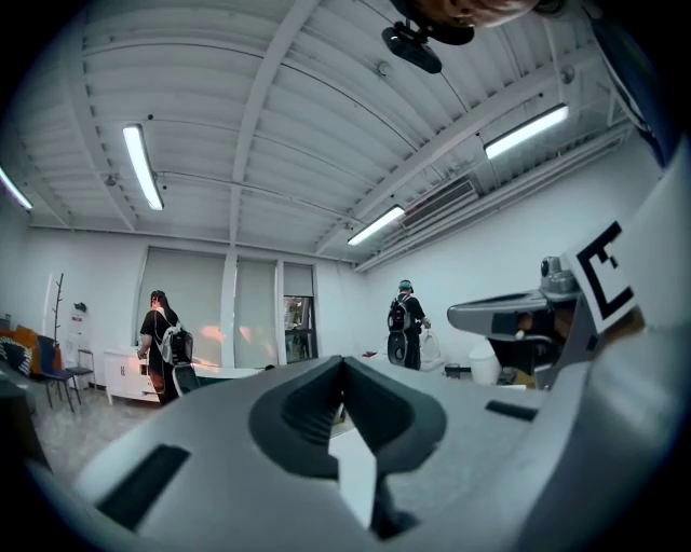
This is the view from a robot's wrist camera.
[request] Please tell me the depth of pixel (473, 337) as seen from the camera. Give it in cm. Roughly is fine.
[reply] 221 centimeters.
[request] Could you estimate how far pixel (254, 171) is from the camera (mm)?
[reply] 1599 millimeters.
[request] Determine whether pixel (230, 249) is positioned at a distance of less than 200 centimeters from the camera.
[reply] No.
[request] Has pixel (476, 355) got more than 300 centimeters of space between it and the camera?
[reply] No.
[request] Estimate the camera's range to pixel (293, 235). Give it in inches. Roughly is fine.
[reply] 121 inches.
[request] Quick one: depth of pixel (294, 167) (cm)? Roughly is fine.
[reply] 166 centimeters.
